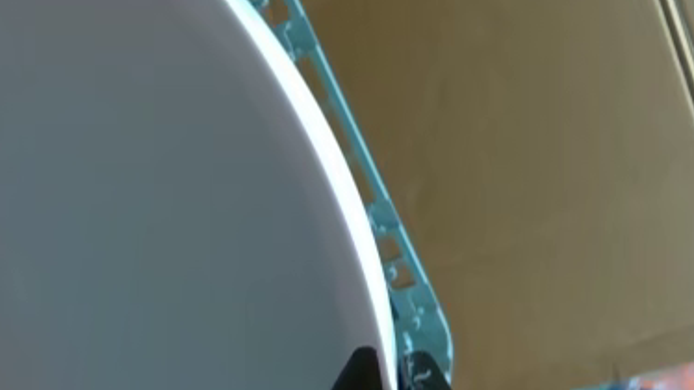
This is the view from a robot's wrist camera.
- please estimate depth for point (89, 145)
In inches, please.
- 4 in
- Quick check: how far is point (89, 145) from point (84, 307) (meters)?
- 0.04 m
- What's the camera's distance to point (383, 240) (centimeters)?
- 59 cm
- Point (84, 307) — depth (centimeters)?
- 13 cm
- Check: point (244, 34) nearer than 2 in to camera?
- no
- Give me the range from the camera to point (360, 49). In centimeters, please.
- 76 cm
